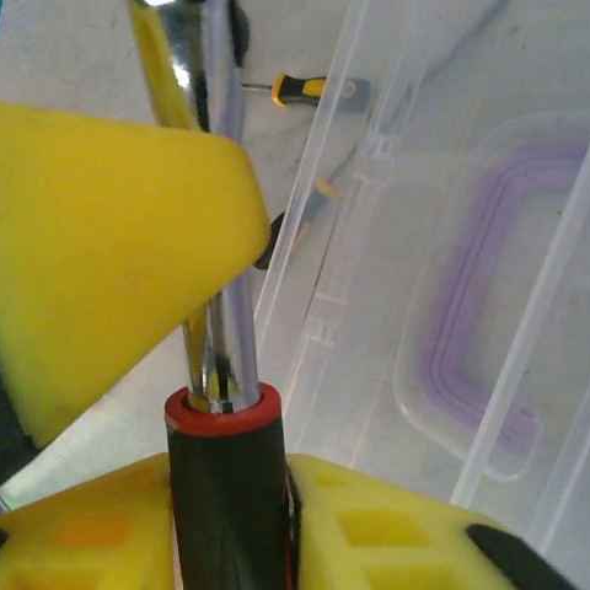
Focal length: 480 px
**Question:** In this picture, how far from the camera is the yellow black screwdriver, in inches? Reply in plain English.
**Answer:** 10.9 inches or so.

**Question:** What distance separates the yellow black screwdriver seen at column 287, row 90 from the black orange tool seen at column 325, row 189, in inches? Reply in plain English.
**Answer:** Close to 2.5 inches.

